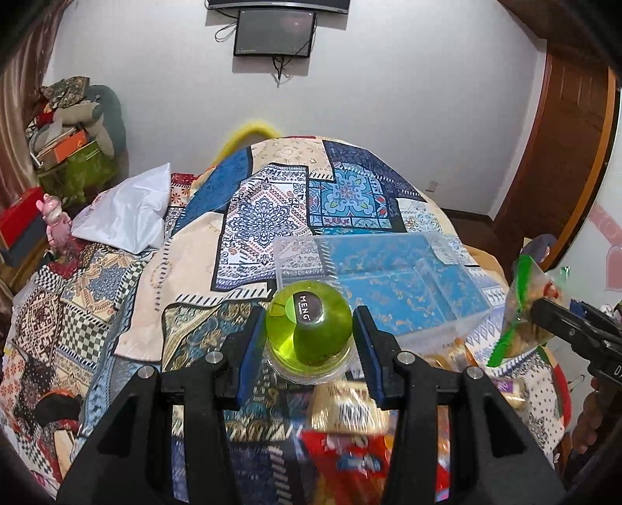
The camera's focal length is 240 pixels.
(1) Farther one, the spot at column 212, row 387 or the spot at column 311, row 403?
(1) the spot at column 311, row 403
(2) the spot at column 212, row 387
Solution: 1
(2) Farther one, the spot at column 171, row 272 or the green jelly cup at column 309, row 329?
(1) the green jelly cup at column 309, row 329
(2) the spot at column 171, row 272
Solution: 2
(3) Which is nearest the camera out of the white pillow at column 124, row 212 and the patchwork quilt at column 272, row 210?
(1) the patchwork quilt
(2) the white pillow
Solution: 1
